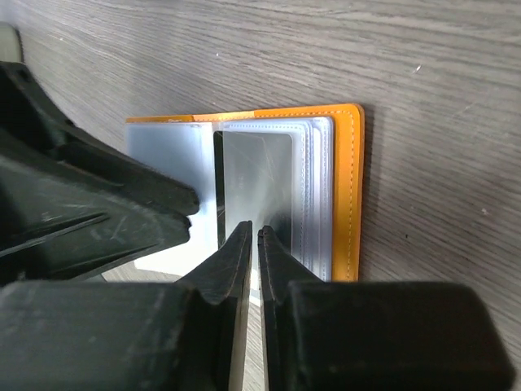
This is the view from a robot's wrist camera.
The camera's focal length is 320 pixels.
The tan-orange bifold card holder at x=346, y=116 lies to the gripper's right.
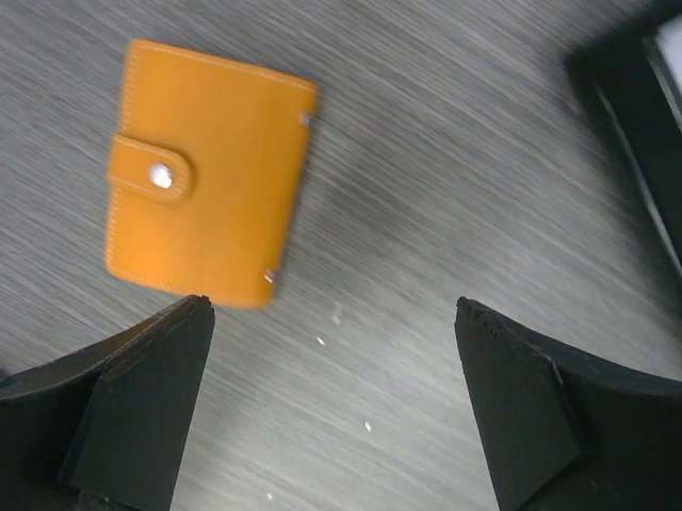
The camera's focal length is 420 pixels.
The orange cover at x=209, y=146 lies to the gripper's left.
